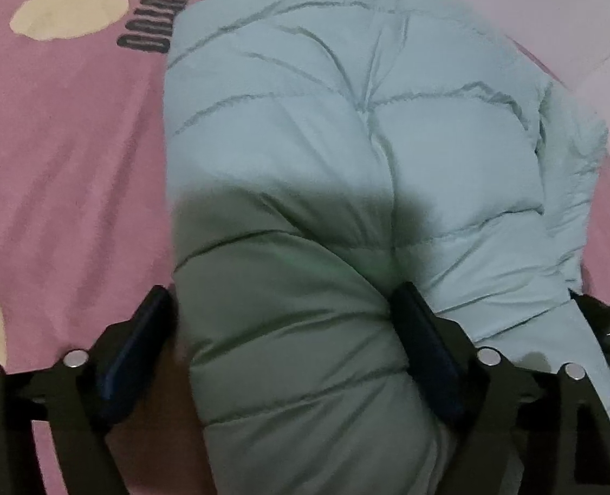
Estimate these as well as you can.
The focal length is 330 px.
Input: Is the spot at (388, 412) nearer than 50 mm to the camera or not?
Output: no
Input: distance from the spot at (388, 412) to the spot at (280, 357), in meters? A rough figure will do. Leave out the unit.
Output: 0.03
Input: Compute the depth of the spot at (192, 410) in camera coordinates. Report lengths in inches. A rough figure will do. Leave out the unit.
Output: 4
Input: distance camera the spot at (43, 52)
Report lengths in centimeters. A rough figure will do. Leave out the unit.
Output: 14
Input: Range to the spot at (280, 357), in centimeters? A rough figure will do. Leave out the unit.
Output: 8
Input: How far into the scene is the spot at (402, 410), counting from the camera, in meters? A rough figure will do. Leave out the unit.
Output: 0.08
